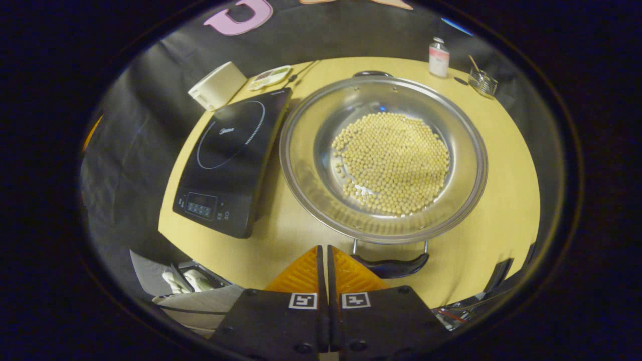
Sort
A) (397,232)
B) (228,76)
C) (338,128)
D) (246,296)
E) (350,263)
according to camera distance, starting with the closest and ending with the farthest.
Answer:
(246,296) < (350,263) < (397,232) < (338,128) < (228,76)

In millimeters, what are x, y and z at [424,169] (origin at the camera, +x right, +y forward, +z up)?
(155, 207, 26)

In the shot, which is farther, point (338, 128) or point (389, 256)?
point (338, 128)

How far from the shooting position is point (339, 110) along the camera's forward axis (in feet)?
0.841

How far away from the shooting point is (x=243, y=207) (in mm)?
211

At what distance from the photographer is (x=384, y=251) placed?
7.39 inches

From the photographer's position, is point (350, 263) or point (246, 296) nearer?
point (246, 296)

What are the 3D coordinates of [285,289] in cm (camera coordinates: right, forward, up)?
(-2.2, 7.5, -7.1)

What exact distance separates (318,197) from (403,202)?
0.381 feet

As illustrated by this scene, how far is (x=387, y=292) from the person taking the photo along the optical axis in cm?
6.0

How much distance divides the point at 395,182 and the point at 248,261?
27.6 centimetres

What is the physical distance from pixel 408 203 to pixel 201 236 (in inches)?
15.80

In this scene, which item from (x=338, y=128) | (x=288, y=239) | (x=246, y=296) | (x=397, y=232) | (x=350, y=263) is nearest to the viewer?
(x=246, y=296)

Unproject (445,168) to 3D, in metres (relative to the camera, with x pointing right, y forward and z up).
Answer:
(0.190, 0.194, 0.027)

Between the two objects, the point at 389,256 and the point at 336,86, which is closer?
the point at 389,256

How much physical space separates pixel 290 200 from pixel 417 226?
185mm

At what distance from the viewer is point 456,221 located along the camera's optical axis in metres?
0.131

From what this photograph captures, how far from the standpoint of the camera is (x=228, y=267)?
0.224 meters

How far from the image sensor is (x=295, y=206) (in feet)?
0.789

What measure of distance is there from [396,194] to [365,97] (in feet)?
0.661

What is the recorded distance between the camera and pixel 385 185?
219mm

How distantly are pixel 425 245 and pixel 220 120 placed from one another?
1.611 ft

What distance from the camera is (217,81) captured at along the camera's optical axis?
0.355 meters
